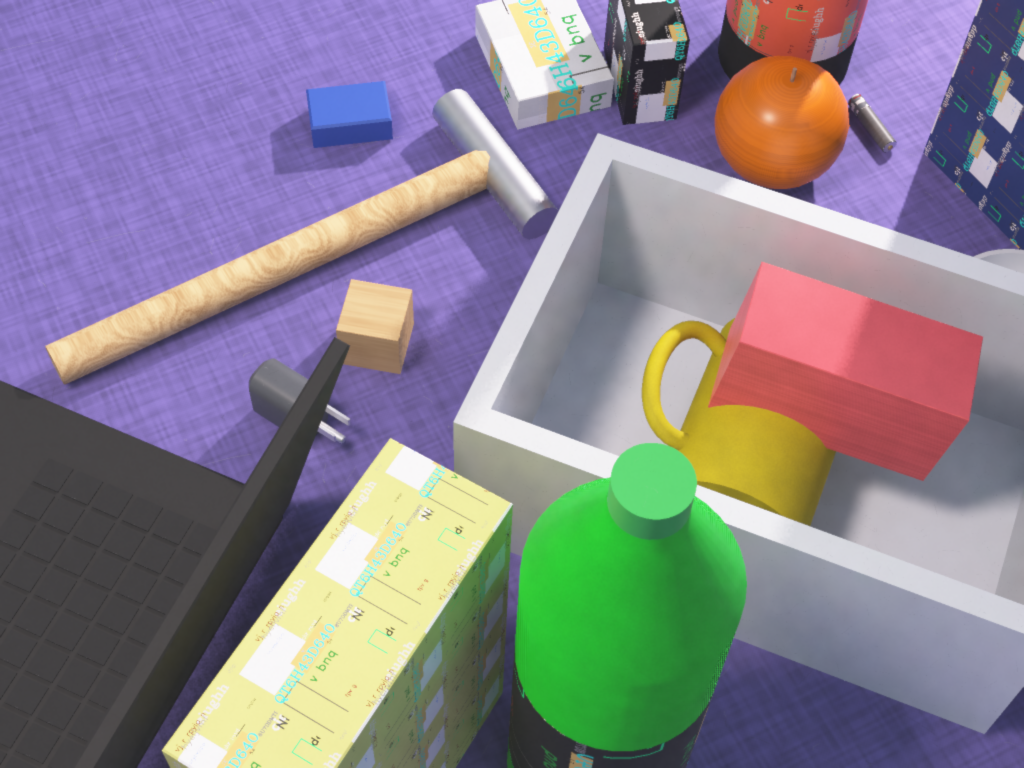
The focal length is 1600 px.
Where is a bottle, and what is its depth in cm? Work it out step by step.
Position in the image: (623, 619)
Endpoints: (518, 601), (740, 616)
Size in the image = √((740 - 518)² + (616 - 601)²) = 223 px
Real size ≈ 8.4 cm
Depth = focal length × real size / size in the image = 1600 × 8.4 / 223 = 60.3 cm
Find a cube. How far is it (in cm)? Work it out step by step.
Position in the image: (376, 325)
Endpoints: (367, 368), (382, 285)
Size in the image = √((382 - 367)² + (368 - 285)²) = 84 px
Real size ≈ 4.9 cm
Depth = focal length × real size / size in the image = 1600 × 4.9 / 84 = 93.3 cm
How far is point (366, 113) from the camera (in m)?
1.015
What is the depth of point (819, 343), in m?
0.801
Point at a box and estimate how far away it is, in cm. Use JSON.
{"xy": [646, 57], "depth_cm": 99.0}
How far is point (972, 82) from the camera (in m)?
0.960
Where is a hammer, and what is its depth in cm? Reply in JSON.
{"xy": [324, 241], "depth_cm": 95.9}
